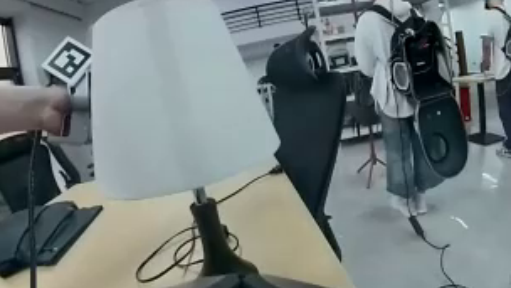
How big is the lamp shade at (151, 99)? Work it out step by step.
Physical size: about 14.8 cm
Edges: (93, 120), (244, 67)
Apparent size = sqrt((244 - 93)^2 + (120 - 67)^2) = 160 px
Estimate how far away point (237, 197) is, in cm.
63.1
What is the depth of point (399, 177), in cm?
155.2
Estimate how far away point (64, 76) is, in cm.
31.0
